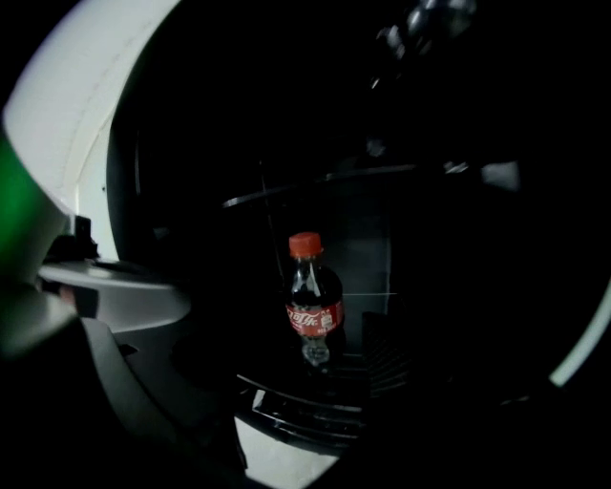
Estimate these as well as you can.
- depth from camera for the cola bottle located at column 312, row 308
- 13.2 cm
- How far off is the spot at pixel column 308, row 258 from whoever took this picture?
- 13.8 cm
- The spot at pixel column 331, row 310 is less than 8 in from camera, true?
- yes
